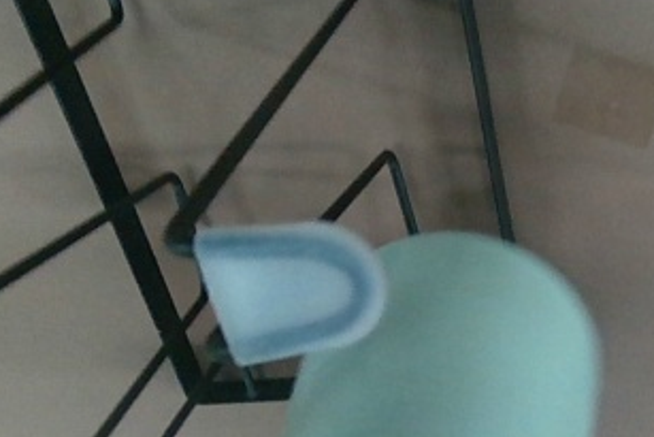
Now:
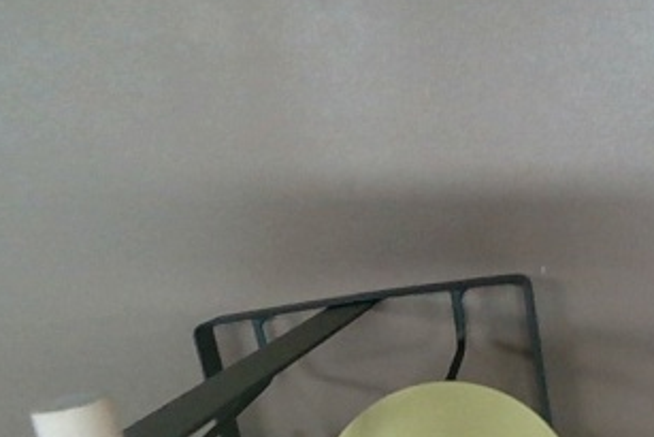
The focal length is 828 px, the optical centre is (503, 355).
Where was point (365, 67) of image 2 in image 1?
out of view
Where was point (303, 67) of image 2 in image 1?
out of view
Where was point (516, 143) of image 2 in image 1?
out of view
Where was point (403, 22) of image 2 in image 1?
out of view
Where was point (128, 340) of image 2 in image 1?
out of view
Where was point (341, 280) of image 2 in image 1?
out of view
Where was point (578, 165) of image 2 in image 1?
out of view
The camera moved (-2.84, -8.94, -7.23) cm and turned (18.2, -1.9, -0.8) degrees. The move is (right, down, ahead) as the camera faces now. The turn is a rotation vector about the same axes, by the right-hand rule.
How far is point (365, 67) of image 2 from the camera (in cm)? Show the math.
Same point in image 1: out of view, so can't triangulate
Depth ≈ 29.3 cm
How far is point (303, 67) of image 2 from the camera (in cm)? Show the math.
Same point in image 1: out of view, so can't triangulate
Depth ≈ 29.6 cm
